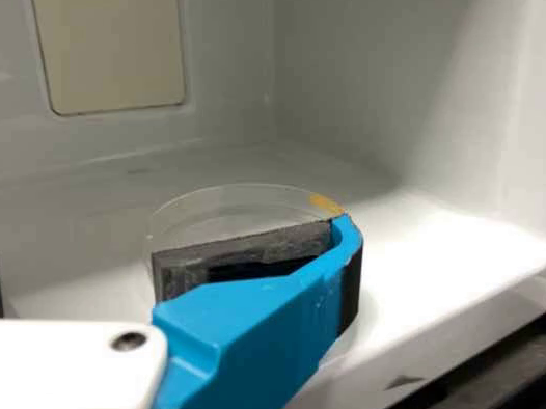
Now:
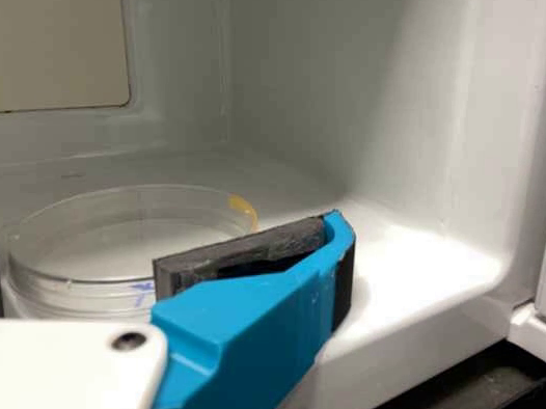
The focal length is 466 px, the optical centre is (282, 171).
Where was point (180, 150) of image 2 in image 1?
[228, 142]
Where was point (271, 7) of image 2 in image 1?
[320, 10]
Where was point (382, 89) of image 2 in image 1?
[437, 92]
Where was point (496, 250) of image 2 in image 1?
out of view
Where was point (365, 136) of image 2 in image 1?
[419, 133]
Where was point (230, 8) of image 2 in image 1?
[275, 9]
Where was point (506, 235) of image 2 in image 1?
out of view
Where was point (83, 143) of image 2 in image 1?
[144, 139]
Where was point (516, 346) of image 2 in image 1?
out of view
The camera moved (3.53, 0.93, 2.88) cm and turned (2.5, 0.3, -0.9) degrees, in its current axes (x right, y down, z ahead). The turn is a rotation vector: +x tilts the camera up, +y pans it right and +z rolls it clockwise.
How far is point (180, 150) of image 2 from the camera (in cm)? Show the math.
Match in image 1: (228, 142)
Lens distortion: small
Without the rotation = (228, 142) rotated by (-2.5, -0.3, 0.9) degrees = (226, 161)
Shift in x = 226 − 180 = 46 px
Pixels from centre = 226 − 282 = -56 px
Depth = (focal length × move right − pixels from centre × move ahead) ÷ shift = (466 × 3.53 − (-56) × 2.88) ÷ 46 = (1644.98 − (-161.28)) ÷ 46 = 1806.26 ÷ 46 = 39.3 cm
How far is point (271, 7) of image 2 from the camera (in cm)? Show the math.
Match in image 1: (320, 10)
Lens distortion: small
Without the rotation = (320, 10) rotated by (-2.5, -0.3, 0.9) degrees = (319, 33)
Shift in x = 319 − 271 = 48 px
Pixels from centre = 319 − 282 = 37 px
Depth = (focal length × move right − pixels from centre × move ahead) ÷ shift = (466 × 3.53 − 37 × 2.88) ÷ 48 = (1644.98 − 106.56) ÷ 48 = 1538.42 ÷ 48 = 32.1 cm
